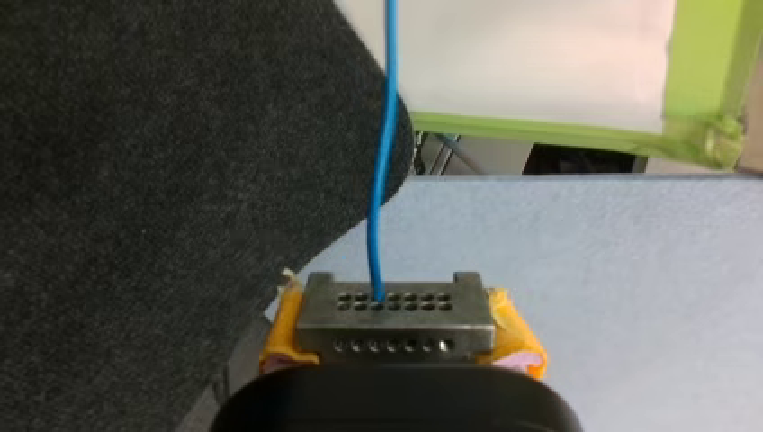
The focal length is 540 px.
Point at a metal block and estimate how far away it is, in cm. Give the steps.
Position in the image: (430, 326)
Endpoints: (299, 319), (490, 316)
Apparent size = √((490 - 299)² + (319 - 316)²) = 191 px
Real size ≈ 3.9 cm
Depth = focal length × real size / apparent size = 540 × 3.9 / 191 = 11.0 cm
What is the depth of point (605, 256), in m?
0.46
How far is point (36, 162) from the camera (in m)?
0.32
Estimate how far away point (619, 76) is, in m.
0.35
